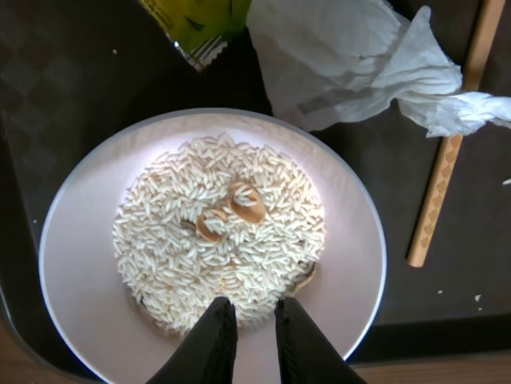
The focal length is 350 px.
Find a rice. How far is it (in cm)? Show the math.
Pixel: (181, 270)
Endpoints: (144, 308), (288, 156)
Size in pixels = √((288 − 144)² + (308 − 156)²) = 209 px
Physical size ≈ 9.3 cm
Distance from the camera = focal length × physical size ÷ size in pixels = 350 × 9.3 ÷ 209 = 15.6 cm
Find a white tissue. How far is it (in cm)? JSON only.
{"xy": [349, 58], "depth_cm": 12.5}
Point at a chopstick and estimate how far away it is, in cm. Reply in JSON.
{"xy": [451, 143], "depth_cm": 15.2}
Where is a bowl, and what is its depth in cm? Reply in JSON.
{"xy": [125, 351], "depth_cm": 14.2}
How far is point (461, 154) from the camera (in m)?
0.159
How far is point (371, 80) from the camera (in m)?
0.128
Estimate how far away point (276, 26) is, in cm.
12.3
